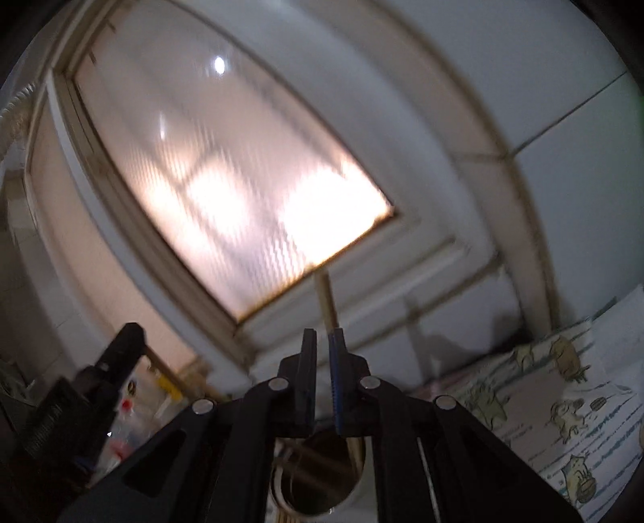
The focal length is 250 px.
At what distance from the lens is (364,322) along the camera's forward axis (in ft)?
0.89

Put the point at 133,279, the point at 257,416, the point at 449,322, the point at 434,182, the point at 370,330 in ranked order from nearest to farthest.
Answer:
the point at 257,416
the point at 434,182
the point at 449,322
the point at 370,330
the point at 133,279

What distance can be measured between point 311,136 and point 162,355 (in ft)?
1.71

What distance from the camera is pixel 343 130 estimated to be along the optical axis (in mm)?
245

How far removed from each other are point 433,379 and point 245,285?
1.026ft

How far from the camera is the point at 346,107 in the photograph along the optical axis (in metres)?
0.22

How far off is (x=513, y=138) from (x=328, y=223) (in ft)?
0.83

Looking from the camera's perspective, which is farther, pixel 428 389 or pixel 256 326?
pixel 256 326

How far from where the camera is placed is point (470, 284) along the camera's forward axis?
0.22 metres

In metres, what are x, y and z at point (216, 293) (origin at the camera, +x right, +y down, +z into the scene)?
(-0.184, 0.037, 0.409)

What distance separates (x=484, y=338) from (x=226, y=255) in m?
0.38

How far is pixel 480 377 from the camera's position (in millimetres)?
183

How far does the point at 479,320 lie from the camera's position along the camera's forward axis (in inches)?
9.03

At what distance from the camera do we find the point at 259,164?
0.31m

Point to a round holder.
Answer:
(325, 477)

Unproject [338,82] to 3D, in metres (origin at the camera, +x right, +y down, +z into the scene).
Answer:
(0.017, -0.178, 0.181)

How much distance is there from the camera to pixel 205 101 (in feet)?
0.91

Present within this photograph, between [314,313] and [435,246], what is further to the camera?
[314,313]
